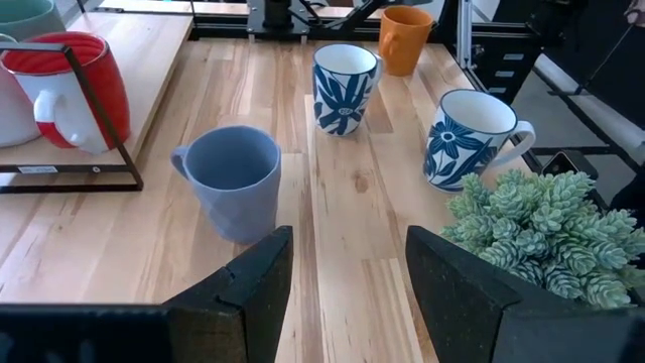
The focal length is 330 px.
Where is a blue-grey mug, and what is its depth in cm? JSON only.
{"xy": [229, 161], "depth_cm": 35.2}
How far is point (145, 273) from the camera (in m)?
0.32
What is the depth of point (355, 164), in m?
0.45
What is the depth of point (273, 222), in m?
0.36
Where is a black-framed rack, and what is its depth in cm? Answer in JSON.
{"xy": [50, 167], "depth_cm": 35.2}
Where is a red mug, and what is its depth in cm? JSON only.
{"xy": [73, 127], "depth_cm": 31.0}
